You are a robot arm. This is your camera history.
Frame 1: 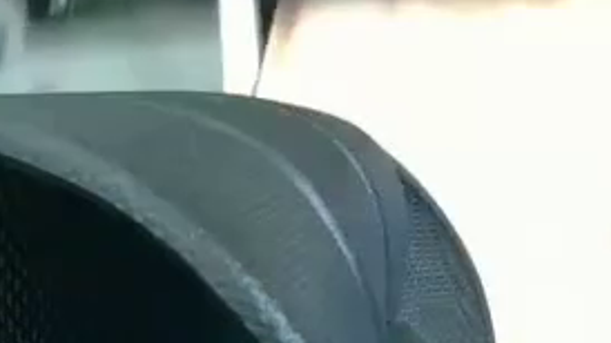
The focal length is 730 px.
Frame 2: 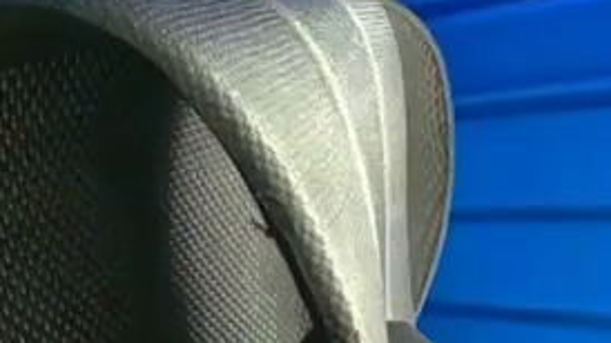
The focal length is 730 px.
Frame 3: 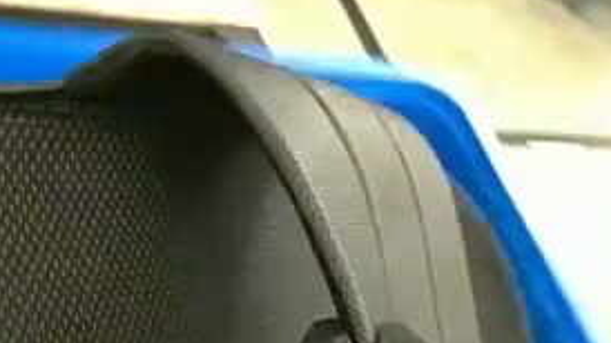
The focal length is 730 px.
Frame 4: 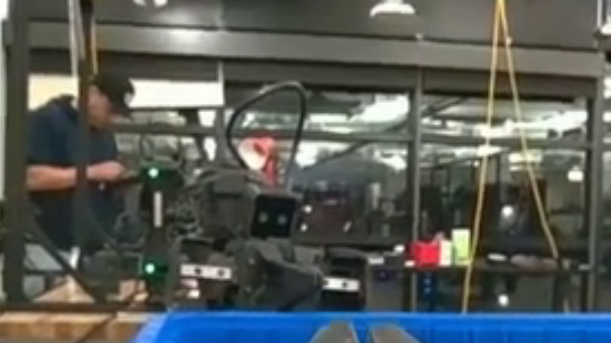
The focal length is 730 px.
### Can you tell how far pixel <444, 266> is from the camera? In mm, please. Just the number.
4591

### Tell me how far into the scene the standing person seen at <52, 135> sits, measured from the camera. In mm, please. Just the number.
3262

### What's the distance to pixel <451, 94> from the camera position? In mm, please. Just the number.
5506

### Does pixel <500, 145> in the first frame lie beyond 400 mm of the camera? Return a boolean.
True

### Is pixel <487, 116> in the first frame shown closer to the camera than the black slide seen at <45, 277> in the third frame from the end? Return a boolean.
False

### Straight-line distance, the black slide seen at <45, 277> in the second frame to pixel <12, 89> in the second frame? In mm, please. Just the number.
29

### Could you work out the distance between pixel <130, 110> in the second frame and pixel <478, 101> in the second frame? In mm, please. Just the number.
122

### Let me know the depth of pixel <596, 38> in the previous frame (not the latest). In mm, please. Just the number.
3247

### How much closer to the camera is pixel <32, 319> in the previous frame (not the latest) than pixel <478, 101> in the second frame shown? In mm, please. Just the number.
72

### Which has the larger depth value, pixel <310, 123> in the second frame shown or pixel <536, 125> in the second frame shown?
pixel <536, 125> in the second frame shown

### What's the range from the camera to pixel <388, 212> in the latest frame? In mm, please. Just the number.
5324

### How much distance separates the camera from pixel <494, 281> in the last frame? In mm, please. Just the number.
5052

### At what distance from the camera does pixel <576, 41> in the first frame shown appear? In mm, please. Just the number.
606

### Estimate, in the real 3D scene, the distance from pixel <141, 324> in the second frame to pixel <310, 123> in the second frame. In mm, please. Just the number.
56

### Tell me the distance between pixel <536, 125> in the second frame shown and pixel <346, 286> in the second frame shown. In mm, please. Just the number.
143

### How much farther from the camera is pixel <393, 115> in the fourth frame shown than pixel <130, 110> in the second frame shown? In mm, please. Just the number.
5409

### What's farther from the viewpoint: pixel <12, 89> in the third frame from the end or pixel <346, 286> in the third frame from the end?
pixel <12, 89> in the third frame from the end

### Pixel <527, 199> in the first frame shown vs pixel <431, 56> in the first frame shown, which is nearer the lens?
pixel <527, 199> in the first frame shown

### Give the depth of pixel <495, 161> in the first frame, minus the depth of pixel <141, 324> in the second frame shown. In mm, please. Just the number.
430

